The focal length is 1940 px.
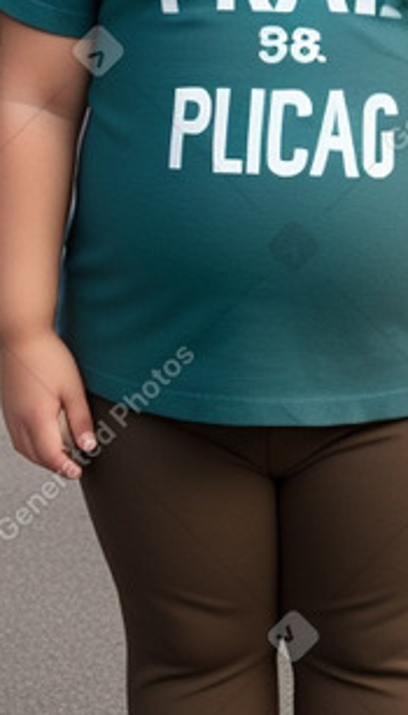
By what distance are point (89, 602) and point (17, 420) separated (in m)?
1.46

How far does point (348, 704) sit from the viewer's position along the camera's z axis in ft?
7.20

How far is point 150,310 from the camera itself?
6.72ft

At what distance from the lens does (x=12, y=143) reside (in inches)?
82.6

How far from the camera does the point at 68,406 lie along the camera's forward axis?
212cm

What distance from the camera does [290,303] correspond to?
6.53 ft

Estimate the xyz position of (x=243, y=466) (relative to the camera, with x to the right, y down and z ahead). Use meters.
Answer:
(0.04, 0.12, 2.08)

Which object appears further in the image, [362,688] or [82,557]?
[82,557]

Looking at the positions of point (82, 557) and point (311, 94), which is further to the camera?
point (82, 557)

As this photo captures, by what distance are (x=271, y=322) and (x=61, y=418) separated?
279 millimetres

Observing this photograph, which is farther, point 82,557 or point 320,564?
point 82,557

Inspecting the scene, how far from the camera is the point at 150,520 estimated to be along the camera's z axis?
2117 mm

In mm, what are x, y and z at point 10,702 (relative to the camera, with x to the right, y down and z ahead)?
(-310, 553, 3177)

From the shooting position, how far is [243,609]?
2.16m

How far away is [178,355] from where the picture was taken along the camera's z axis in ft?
6.69

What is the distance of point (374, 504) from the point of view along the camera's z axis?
2082 mm

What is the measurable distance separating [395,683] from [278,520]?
0.23 meters

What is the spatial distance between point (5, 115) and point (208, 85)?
26 centimetres

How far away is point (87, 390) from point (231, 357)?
20cm

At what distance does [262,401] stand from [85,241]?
274mm

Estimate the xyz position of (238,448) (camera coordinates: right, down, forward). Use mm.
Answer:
(37, 96, 2066)
